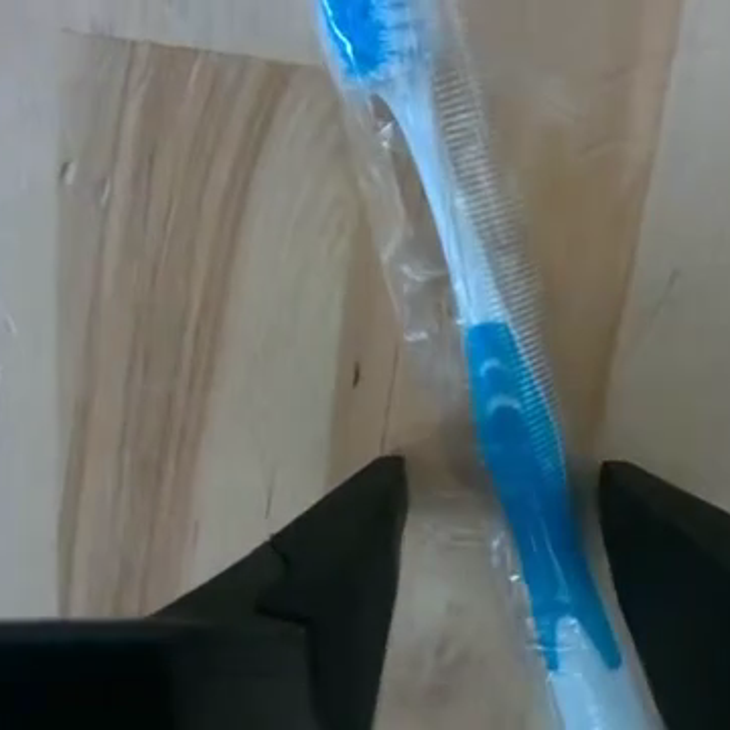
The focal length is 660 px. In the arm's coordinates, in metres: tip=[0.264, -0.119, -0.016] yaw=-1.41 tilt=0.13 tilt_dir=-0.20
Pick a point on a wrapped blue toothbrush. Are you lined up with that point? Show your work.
Wrapped blue toothbrush: at (485, 366)
Where the gripper would land: (502, 486)
Gap right in the picture ≈ -0.004 m
Gap up in the picture ≈ 0.023 m
Picture right, in the arm's axes = (cos(yaw), sin(yaw)) = (cos(-1.41), sin(-1.41)) = (0.160, -0.987)
Picture up, in the arm's axes = (-sin(yaw), cos(yaw)) = (0.987, 0.160)
Move = gap right × picture right + gap up × picture up = -0.004 × (0.160, -0.987) + 0.023 × (0.987, 0.160) = (0.022, 0.008) m
Goal = tip + move = (0.264, -0.119) + (0.022, 0.008) = (0.286, -0.111) m
Length of the move = √(0.022² + 0.008²) = 0.023 m
Lined up (within 0.02 m)? 0.023 ≥ 0.02, so no
